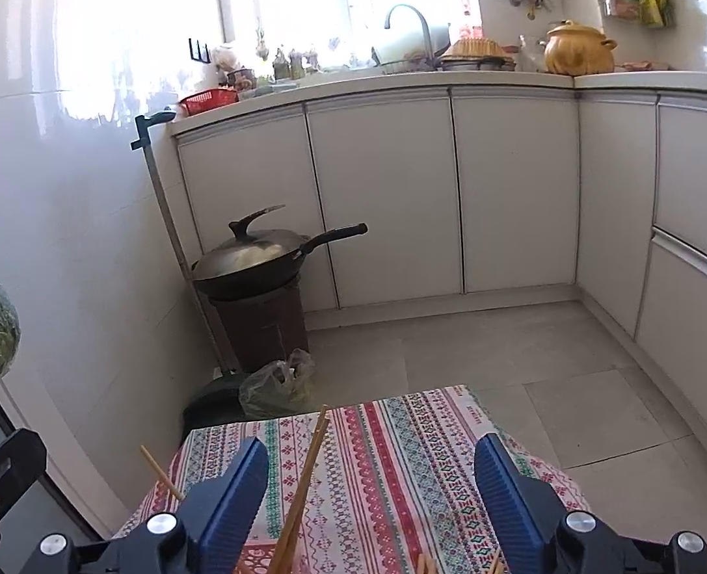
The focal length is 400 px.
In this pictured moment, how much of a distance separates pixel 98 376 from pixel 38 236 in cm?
29.2

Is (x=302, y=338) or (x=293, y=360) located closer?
(x=293, y=360)

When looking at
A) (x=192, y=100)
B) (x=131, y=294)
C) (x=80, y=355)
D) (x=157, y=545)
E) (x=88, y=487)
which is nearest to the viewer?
(x=157, y=545)

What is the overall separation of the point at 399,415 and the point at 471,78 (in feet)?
3.029

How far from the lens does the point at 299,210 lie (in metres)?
1.153

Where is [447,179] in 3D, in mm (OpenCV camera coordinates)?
(264, -316, 1108)

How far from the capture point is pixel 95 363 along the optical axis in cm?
64.7

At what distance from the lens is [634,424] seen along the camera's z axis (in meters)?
0.724

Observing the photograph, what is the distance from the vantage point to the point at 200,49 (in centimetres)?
125.0

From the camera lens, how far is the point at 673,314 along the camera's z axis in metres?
0.696

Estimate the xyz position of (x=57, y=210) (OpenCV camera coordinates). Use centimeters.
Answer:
(-54.0, -16.3, 58.0)

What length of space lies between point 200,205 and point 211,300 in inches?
13.51

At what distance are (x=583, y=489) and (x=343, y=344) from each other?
825 millimetres

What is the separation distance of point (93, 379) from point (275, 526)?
0.481 meters

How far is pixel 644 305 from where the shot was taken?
821mm

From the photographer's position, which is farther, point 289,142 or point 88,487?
point 289,142

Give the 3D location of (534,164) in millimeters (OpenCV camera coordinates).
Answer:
(527, -382, 1073)

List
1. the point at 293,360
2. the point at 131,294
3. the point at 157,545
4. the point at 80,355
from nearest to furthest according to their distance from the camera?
the point at 157,545 → the point at 80,355 → the point at 131,294 → the point at 293,360

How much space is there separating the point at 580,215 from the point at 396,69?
2.735 ft

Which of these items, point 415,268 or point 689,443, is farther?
point 415,268

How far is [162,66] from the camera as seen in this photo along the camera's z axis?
39.14 inches

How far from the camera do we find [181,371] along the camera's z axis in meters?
0.980

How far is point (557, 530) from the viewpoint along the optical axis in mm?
66
